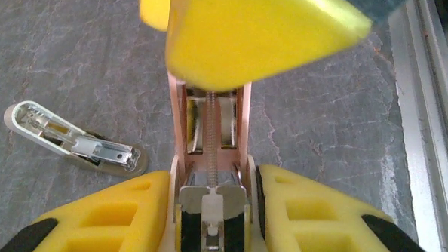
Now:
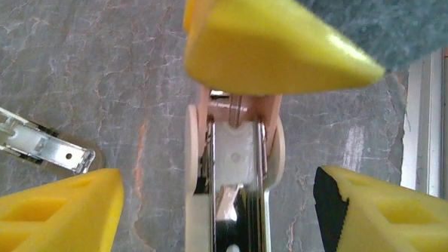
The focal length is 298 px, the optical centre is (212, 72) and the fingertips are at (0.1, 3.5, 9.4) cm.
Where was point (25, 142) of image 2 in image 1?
[85, 148]
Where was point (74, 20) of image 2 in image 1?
[110, 59]
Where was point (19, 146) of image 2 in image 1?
[80, 152]
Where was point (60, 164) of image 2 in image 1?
[114, 162]
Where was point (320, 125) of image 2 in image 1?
[324, 103]
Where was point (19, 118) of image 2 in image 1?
[78, 129]
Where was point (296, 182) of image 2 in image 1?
[311, 151]
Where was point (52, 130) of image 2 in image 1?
[104, 137]
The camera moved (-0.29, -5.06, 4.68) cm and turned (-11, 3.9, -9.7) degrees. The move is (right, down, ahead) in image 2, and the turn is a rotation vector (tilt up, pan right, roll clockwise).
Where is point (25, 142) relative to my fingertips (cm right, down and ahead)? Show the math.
Match in image 1: (85, 148)
Lens distortion: small
Corrected for the turn = (85, 148) rotated by (11, -3.9, 9.7) degrees = (57, 67)
Shift in y = 67 - 142 = -75 px
Pixels from centre = 67 - 72 = -5 px
Depth = (focal length * move down - pixels from centre * move ahead) / shift = (298 * (-5.06) - (-5) * 4.68) / (-75) = (-1507.88 - (-23.4)) / (-75) = -1484.48 / (-75) = 19.8 cm
Right of the camera ~ -12.6 cm
Down from the camera ~ 4.7 cm
Offset = (right, down, depth) - fingertips = (-12.6, 4.7, 19.8) - (0.1, 3.5, 9.4) = (-12.7, 1.2, 10.4) cm
Would the fingertips close on that exact spot? no
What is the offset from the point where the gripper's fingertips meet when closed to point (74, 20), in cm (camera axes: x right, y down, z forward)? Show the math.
Match in image 1: (110, 59)
Lens distortion: small
Corrected for the turn = (110, 59) rotated by (11, -3.9, 9.7) degrees = (92, -21)
Shift in y = -21 - 20 = -41 px
Pixels from centre = -21 - 72 = -93 px
Depth = (focal length * move down - pixels from centre * move ahead) / shift = (298 * (-5.06) - (-93) * 4.68) / (-41) = (-1507.88 - (-435.24)) / (-41) = -1072.64 / (-41) = 26.2 cm
Right of the camera = (x - centre x) * depth / focal length = (74 - 212) * 26.2 / 298 = -12.1 cm
Down from the camera = (y - centre y) * depth / focal length = (20 - 72) * 26.2 / 298 = -4.6 cm
Offset = (right, down, depth) - fingertips = (-12.1, -4.6, 26.2) - (0.1, 3.5, 9.4) = (-12.2, -8.1, 16.8) cm
Would the fingertips close on that exact spot? no
